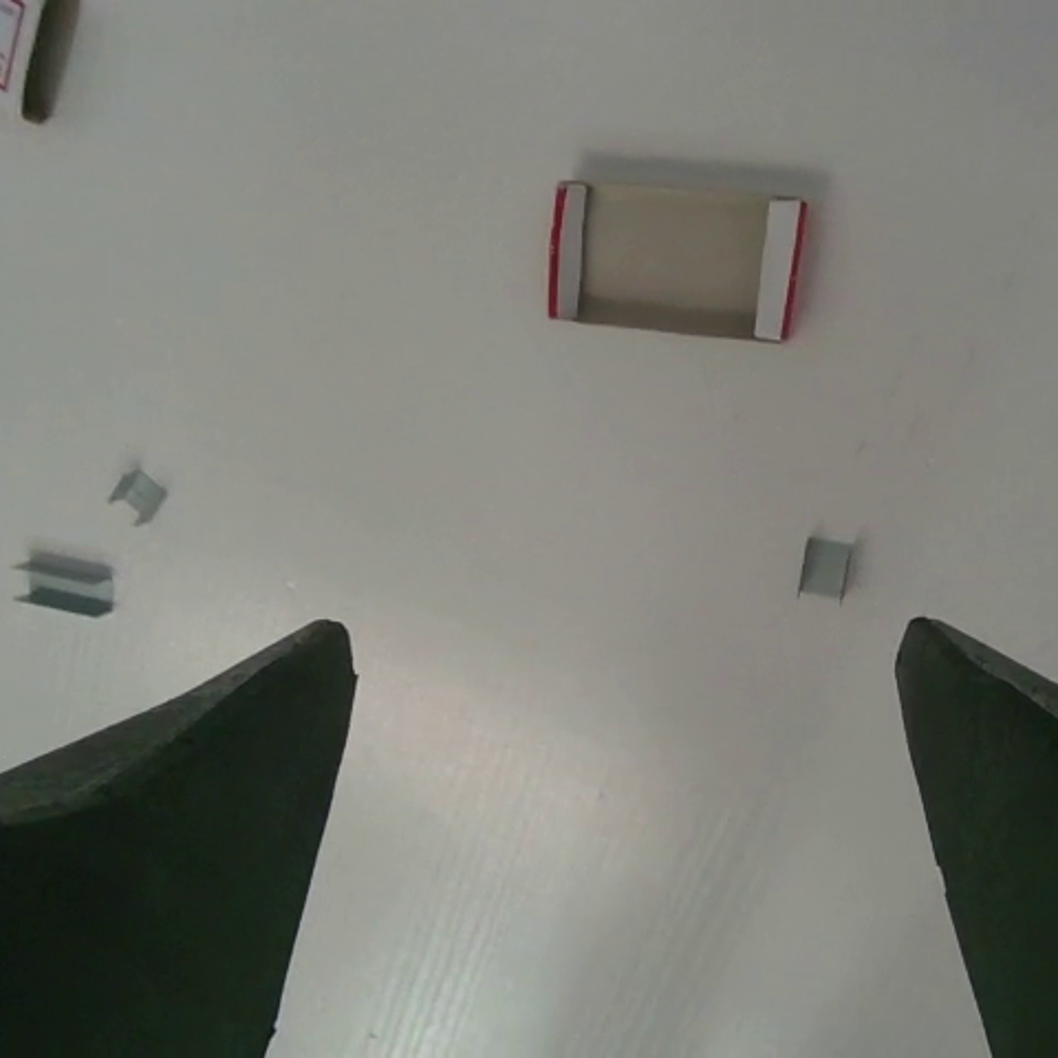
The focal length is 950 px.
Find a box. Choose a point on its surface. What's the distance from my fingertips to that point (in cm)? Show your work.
Where the fingertips would meet: at (622, 639), depth ≈ 14.9 cm
Box: at (675, 258), depth ≈ 26.3 cm
Forward = object depth − fingertip depth = 26.3 − 14.9 = 11.4 cm
Right of the fingertips ≈ 1.3 cm
Down from the fingertips ≈ -9.2 cm
Total distance = √(forward² + right² + down²) = √(11.4² + 1.3² + (-9.2)²) = 14.7 cm
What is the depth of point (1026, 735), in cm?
10.0
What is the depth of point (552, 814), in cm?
31.3
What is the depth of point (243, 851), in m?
0.104
